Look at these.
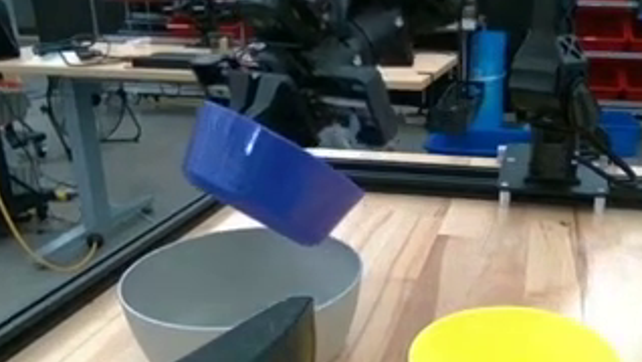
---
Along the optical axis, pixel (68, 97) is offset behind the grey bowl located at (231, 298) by 234.3 cm.
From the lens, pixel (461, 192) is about 76.1 cm away.
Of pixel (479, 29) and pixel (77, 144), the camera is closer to pixel (77, 144).
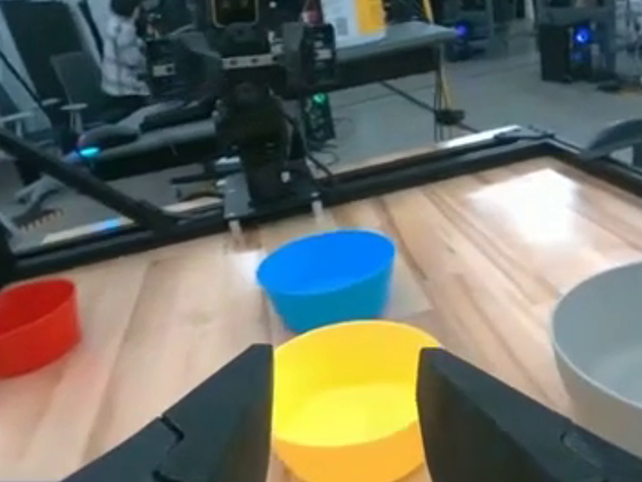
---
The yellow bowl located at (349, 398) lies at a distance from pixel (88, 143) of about 94.0 cm.
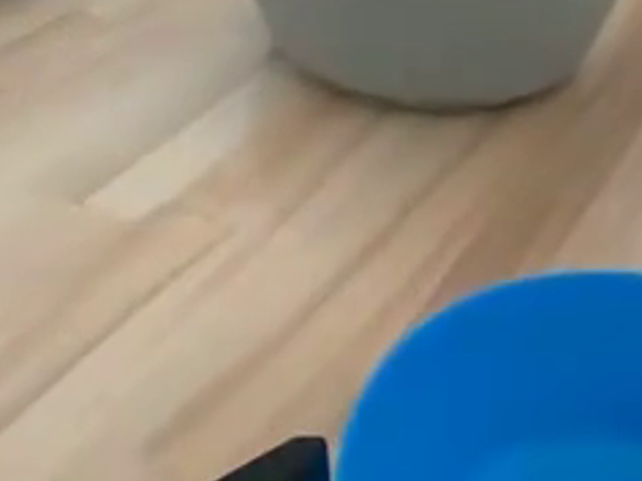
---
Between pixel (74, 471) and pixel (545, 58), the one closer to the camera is pixel (74, 471).
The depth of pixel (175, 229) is 28.2 cm.
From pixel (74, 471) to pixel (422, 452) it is 8.2 cm.
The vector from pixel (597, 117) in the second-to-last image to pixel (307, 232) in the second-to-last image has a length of 363.2 cm.
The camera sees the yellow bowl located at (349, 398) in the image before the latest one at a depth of 38.6 cm.
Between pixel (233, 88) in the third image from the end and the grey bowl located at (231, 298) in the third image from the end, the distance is 15.5 cm.
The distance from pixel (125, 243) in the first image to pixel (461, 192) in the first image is 36.7 cm.
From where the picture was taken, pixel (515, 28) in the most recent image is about 29.9 cm away.
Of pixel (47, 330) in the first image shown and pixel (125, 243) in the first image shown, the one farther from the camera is pixel (125, 243) in the first image shown.
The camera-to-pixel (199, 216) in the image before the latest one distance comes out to 77.0 cm.
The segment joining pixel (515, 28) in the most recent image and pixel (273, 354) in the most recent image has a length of 14.2 cm.
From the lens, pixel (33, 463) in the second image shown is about 39.7 cm away.
